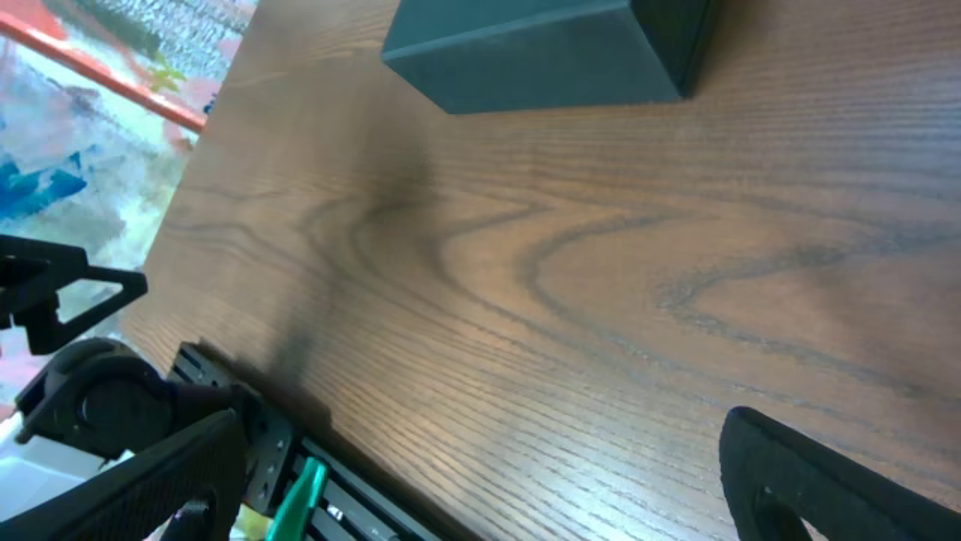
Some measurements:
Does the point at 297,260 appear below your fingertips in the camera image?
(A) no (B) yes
(A) no
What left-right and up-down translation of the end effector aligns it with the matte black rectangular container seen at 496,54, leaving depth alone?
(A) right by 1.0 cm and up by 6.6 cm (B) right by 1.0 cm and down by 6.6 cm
(A) right by 1.0 cm and up by 6.6 cm
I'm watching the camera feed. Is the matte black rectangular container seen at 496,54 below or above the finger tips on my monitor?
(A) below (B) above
(B) above
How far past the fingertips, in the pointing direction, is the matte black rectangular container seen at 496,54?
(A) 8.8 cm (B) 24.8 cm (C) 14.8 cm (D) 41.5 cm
(B) 24.8 cm
